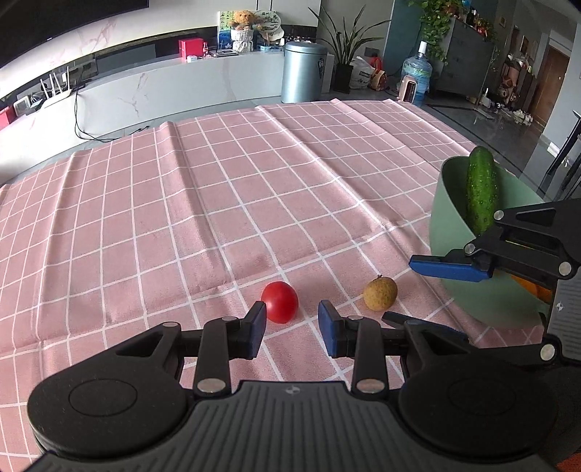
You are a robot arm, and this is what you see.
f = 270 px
From where the picture was taken, the spot at (174,90) is about 125 centimeters away.
From the lens, the spot at (468,316) is about 20 centimeters away.
Measured in 3D, the distance from the spot at (424,103) to the spot at (373,72) is 55 centimeters.
The camera is separated from the spot at (298,141) by 37 centimeters.
The range from the camera to the spot at (238,74) is 137 centimeters.
From the viewpoint of this photo, the spot at (177,209) is 26 centimeters away.
